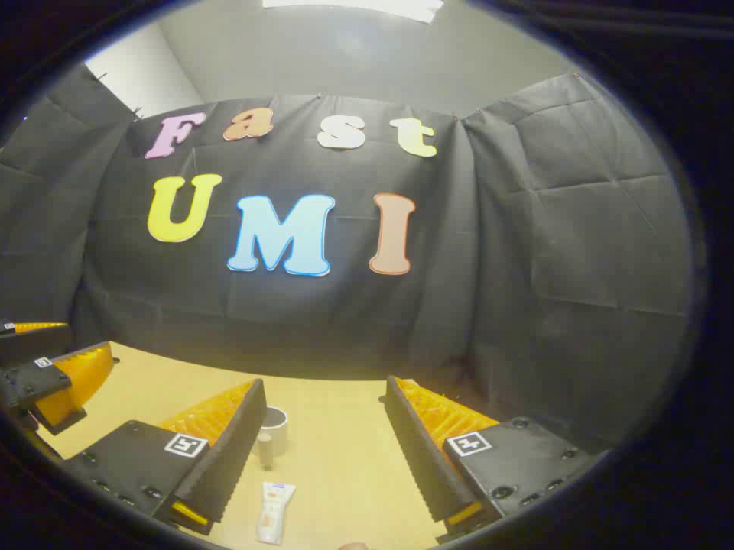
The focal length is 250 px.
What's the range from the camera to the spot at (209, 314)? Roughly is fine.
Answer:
68 cm
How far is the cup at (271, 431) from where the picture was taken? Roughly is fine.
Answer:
29 cm
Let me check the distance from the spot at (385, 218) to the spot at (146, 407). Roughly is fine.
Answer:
100 cm
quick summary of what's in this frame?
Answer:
A fisheye view of black and orange gripper fingers over a light tabletop with a few small items, with black cloth and colorful cutout letters behind.
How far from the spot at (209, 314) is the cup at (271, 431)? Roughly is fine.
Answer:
56 cm
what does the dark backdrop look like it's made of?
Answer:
It looks like creased black fabric.
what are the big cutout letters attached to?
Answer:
They're on the black cloth hanging behind the table.
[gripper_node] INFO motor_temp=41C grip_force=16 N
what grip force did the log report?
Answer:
16 N
